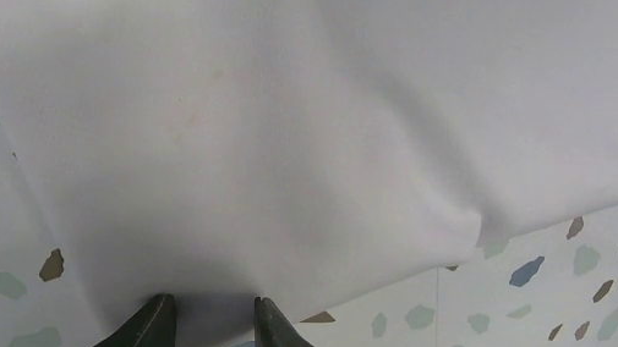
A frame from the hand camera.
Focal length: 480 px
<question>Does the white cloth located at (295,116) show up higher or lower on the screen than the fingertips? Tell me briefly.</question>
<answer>In the photo, the white cloth located at (295,116) appears higher than the fingertips.</answer>
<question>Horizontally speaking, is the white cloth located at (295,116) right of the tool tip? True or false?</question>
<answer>true</answer>
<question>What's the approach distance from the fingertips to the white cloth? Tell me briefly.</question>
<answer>3.9 cm.</answer>
